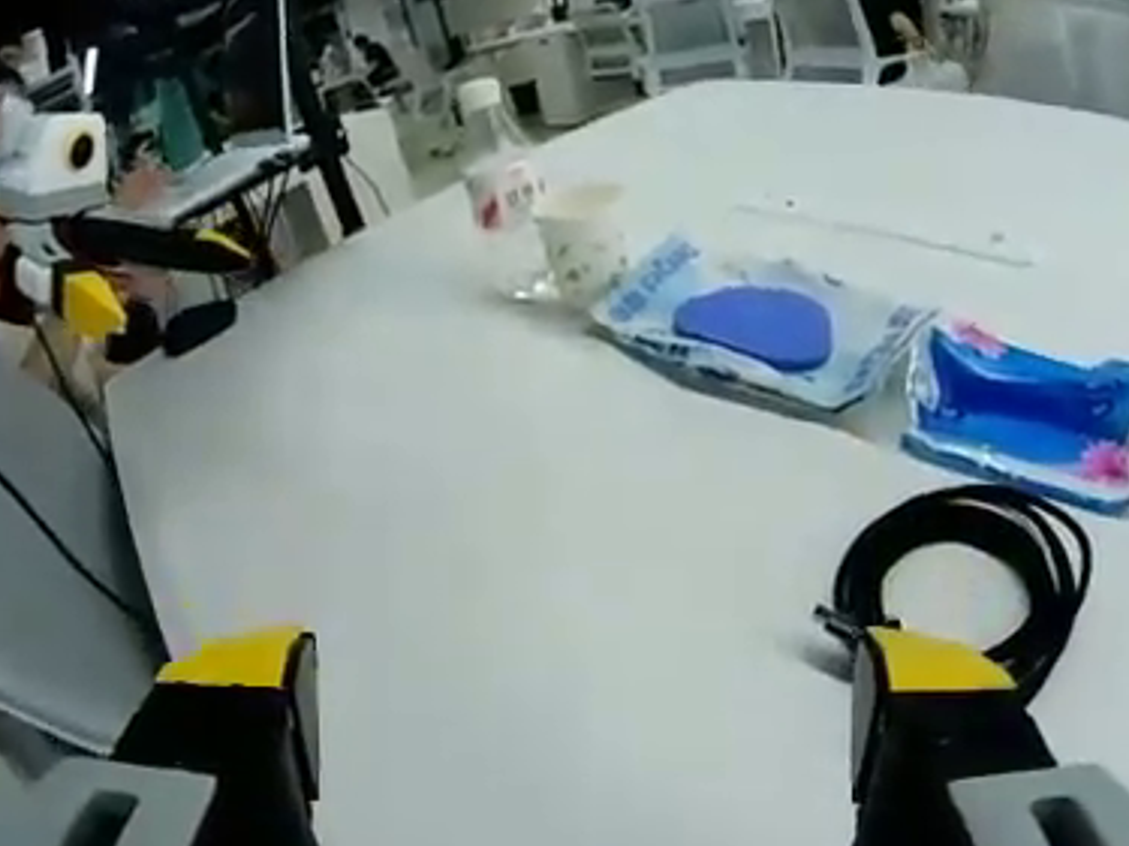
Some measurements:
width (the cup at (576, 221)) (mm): 55
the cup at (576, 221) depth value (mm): 423
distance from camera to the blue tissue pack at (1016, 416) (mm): 268
